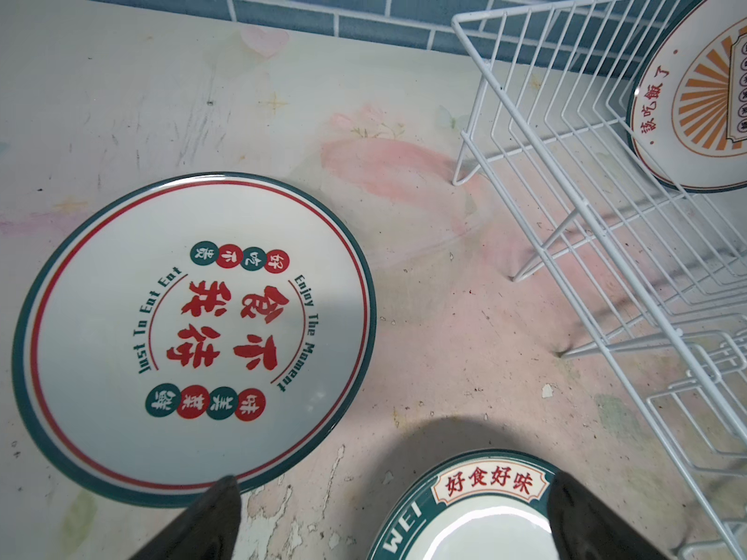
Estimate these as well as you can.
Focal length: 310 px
How far is it from the fingertips to the red-character plate located at [191, 351]? Report lengths in metres. Return JSON.
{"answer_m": 0.169}
For this image, determine the depth of the dish rack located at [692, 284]. Report lengths in metres. Return JSON.
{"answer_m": 0.329}
How far apart sideways are the gripper tips and the dish rack, and in what direction? Report lengths in metres. Return JSON. Count right as positive.
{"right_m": 0.319}
